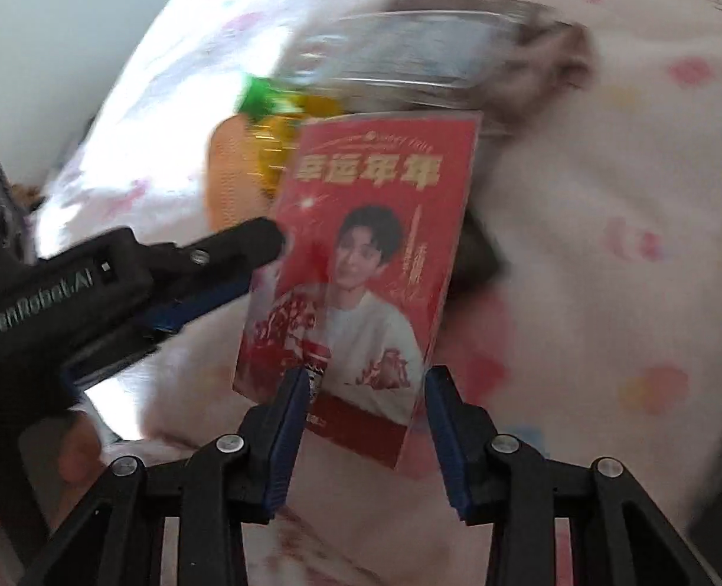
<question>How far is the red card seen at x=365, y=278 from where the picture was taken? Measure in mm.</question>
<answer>127 millimeters</answer>
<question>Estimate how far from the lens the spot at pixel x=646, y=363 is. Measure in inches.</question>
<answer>4.0 inches</answer>
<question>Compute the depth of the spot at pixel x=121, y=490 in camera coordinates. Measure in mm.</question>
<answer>59 millimeters</answer>
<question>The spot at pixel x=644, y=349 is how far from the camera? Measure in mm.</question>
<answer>104 millimeters</answer>
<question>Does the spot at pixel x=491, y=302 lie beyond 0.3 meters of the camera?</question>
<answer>no</answer>
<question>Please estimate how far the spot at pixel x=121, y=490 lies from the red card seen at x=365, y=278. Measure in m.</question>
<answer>0.100 meters</answer>
